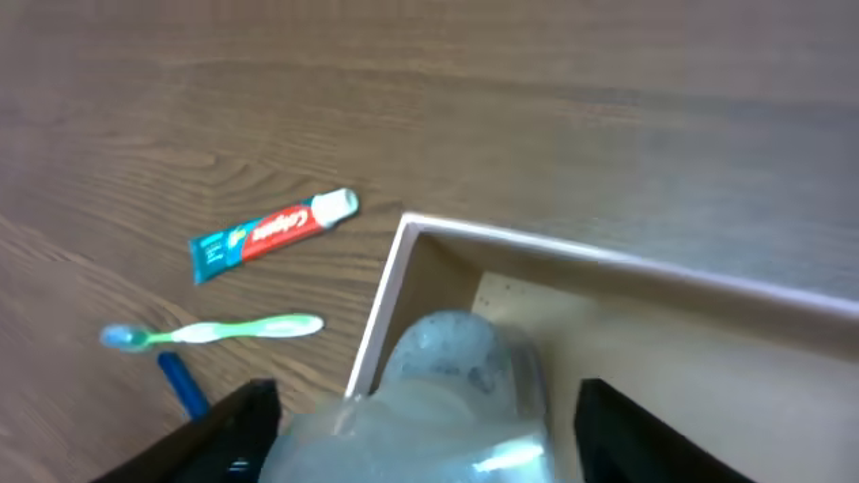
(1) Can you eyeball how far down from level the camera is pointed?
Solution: ~64°
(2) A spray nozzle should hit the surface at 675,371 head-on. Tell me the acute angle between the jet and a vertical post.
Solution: ~2°
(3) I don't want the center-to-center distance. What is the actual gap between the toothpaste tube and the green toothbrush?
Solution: ~0.031 m
